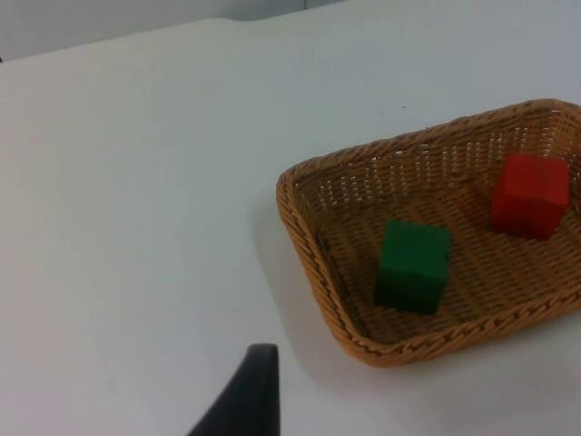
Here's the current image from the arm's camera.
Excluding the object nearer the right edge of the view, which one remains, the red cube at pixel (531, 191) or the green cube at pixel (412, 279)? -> the green cube
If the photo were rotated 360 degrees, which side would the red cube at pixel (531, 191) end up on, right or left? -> right
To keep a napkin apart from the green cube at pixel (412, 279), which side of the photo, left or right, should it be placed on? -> left
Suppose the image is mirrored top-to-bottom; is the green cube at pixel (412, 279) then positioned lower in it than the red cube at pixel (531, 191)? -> no
